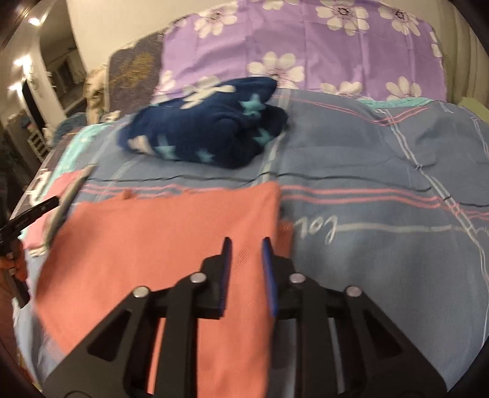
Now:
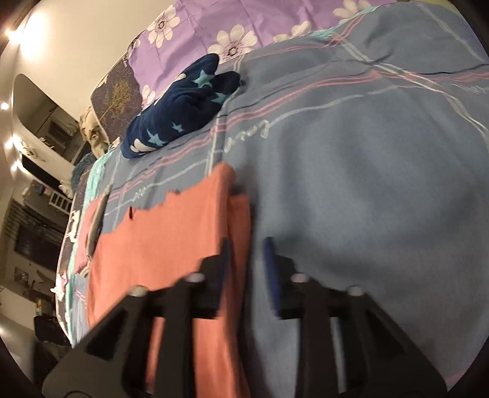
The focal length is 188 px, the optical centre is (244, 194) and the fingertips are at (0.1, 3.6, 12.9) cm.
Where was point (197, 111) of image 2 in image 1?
[239, 149]
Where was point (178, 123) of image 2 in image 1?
[212, 152]
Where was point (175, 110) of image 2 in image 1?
[216, 136]
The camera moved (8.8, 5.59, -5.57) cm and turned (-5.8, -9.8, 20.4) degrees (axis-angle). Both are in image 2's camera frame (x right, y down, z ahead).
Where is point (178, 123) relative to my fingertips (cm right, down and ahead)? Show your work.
In image 1: (212, 152)
Lens distortion: too large to triangulate
Depth by eye: about 29.8 cm
Right of the camera: about -11.5 cm
Down from the camera: about -12.4 cm
From the fingertips = (right, down, depth) - fingertips = (-11.5, -12.4, 29.8) - (0.1, 3.6, 12.9) = (-11.6, -16.0, 16.9) cm
Between the fingers? no
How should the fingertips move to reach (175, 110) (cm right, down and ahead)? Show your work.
In image 1: (216, 136)
Lens distortion: too large to triangulate
Depth by eye: about 28.5 cm
Right of the camera: about -11.8 cm
Down from the camera: about -14.4 cm
From the fingertips = (right, down, depth) - fingertips = (-11.8, -14.4, 28.5) - (0.1, 3.6, 12.9) = (-11.9, -18.0, 15.6) cm
Between the fingers? no
